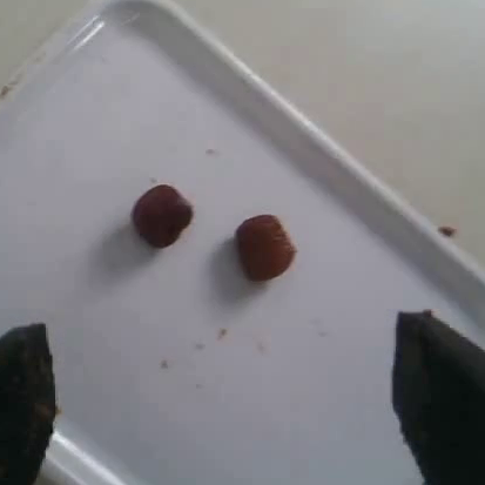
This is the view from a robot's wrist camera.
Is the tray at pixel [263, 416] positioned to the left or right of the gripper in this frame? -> Right.
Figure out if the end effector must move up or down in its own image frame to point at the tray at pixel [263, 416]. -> Down.
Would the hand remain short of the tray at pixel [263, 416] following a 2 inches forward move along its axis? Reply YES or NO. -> YES.
